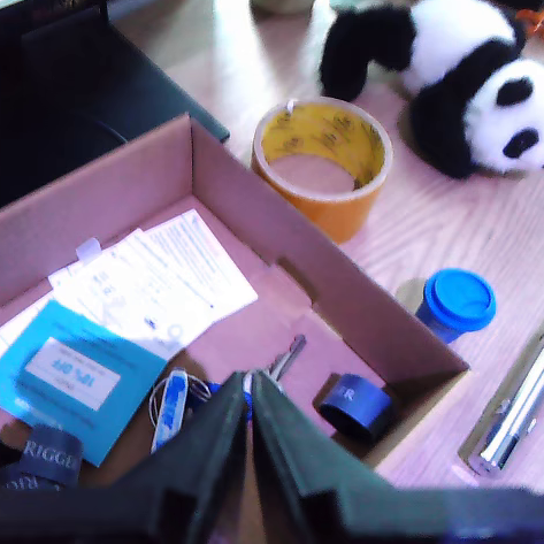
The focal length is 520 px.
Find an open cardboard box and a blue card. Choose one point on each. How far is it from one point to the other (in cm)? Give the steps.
Open cardboard box: pixel (337, 280), depth: about 27.1 cm
Blue card: pixel (67, 372), depth: about 27.5 cm
Offset in the image plane: about 15.0 cm
Depth offset = 27.5 - 27.1 = 0.4 cm
Straight-line distance = sqrt(offset in the image plane^2 + depth offset^2) = sqrt(15.0^2 + 0.4^2) = 15.0 cm
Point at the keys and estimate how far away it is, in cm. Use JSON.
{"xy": [175, 401], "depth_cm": 25.8}
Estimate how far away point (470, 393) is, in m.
0.290
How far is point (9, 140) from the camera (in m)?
0.352
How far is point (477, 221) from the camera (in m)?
0.355
